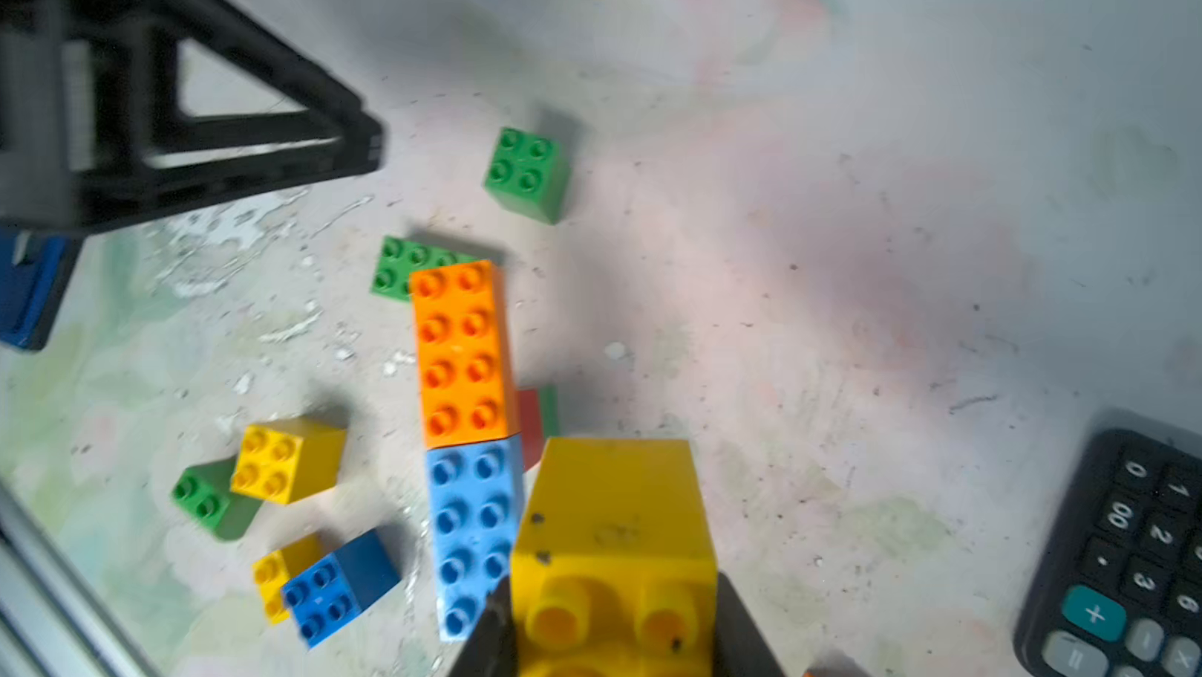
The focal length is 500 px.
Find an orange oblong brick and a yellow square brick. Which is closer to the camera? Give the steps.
Orange oblong brick: pixel (456, 297), depth ≈ 19.2 cm
Yellow square brick: pixel (274, 569), depth ≈ 25.9 cm
Depths: 19.2 < 25.9
Closer to the camera: orange oblong brick
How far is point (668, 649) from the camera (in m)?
0.07
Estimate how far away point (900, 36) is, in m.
0.29
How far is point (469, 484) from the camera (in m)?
0.18
